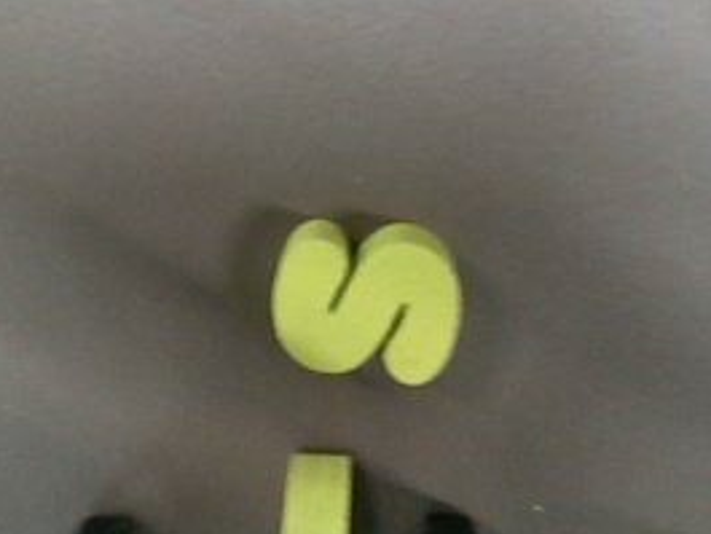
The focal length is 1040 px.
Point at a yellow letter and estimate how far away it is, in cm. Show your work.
Position in the image: (344, 309)
Endpoints: (276, 284), (459, 312)
Size in pixels = sqrt((459 - 276)^2 + (312 - 284)^2) = 185 px
Real size ≈ 2.4 cm
Distance from the camera = focal length * real size / size in pixels = 1040 * 2.4 / 185 = 13.5 cm
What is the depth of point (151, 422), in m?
0.148
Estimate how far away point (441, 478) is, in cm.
15.1
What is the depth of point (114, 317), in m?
0.144
